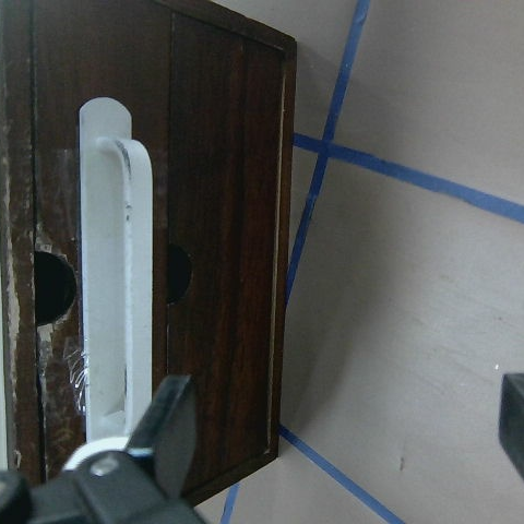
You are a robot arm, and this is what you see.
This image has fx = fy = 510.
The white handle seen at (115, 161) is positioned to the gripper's left.
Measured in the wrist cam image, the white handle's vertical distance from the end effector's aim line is 6.6 centimeters up.
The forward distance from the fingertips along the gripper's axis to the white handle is 12.6 centimeters.
